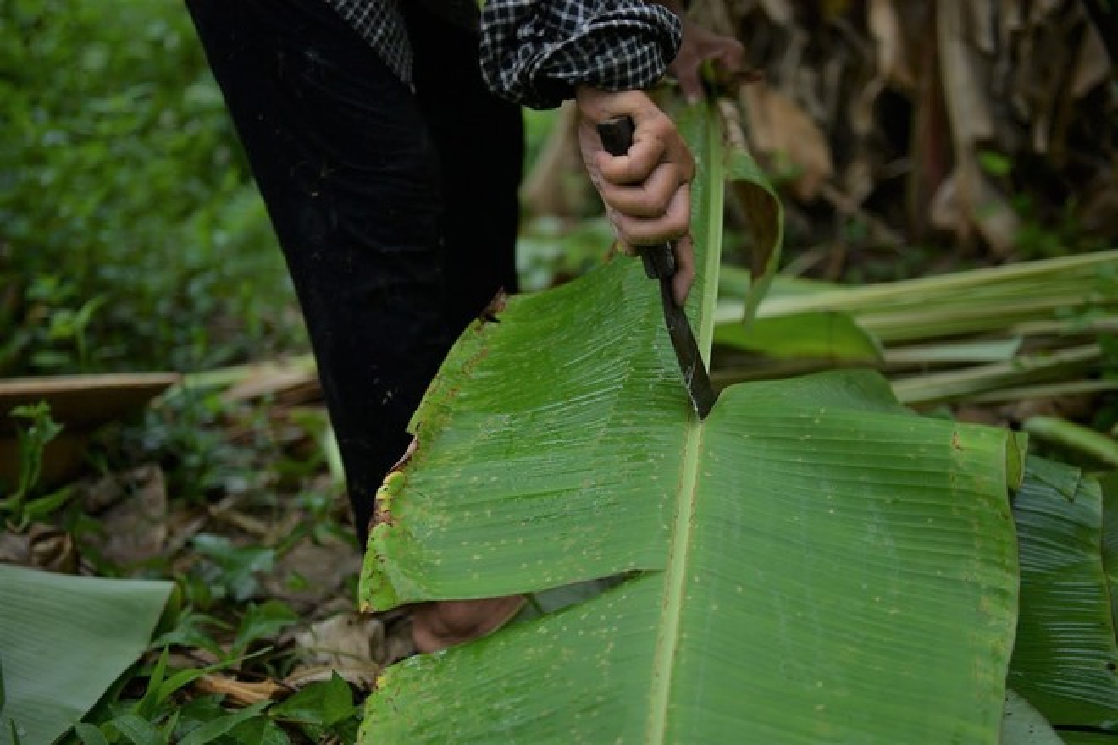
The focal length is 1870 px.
Q: How far is the knife handle at (619,148) from the knife at (663,273)? Report lengths in centimetres.
A: 10
Q: For this image, determine the depth of the knife. Report lengths in centimetres.
A: 126
Q: How far is the knife handle at (619,148) from where the picture was taken? Report lengths in centimetres.
A: 122
Q: Quick one: point (768,629) nearer the lens than point (322,217)?
A: Yes.
